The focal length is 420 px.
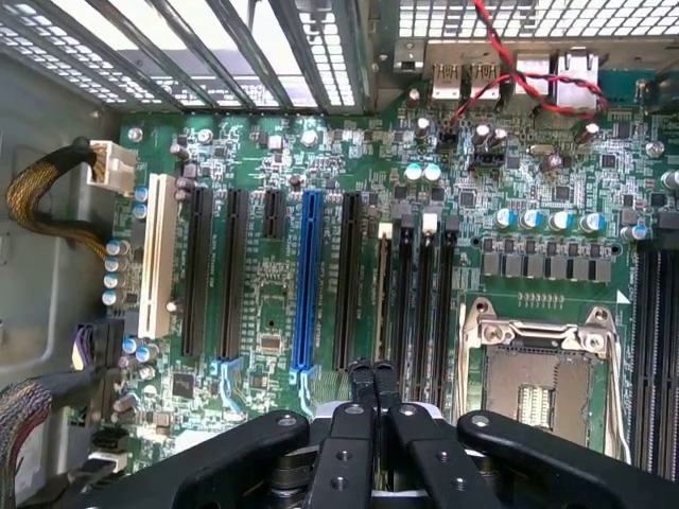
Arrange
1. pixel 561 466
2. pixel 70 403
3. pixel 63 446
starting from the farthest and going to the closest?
pixel 63 446, pixel 70 403, pixel 561 466

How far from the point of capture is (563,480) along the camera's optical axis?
0.084 m

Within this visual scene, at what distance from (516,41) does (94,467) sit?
287 millimetres

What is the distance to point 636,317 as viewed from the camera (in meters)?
0.198

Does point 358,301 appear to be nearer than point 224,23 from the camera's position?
No

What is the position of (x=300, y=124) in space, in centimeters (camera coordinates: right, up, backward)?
(-2.0, 7.2, -22.3)

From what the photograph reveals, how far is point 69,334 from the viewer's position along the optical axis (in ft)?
0.705

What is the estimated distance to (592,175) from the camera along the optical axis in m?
0.204

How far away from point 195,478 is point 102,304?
187mm

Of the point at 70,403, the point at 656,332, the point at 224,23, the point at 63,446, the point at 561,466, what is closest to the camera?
the point at 561,466

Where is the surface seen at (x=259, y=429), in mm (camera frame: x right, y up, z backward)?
(-19, -41, -99)

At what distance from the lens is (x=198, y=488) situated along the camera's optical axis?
80mm

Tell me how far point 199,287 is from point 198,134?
0.276 ft

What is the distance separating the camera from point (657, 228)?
0.642 feet

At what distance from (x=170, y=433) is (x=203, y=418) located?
0.021 meters

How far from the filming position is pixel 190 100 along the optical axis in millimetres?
216

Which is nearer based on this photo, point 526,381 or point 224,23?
point 224,23

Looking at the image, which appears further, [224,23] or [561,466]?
[224,23]

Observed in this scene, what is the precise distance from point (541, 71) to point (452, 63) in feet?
0.129

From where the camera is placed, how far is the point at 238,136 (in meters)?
0.227

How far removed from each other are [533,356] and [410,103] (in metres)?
0.139

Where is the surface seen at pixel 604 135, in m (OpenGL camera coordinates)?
(0.131, 0.061, -0.204)

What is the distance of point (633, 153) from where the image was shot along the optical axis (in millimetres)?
202
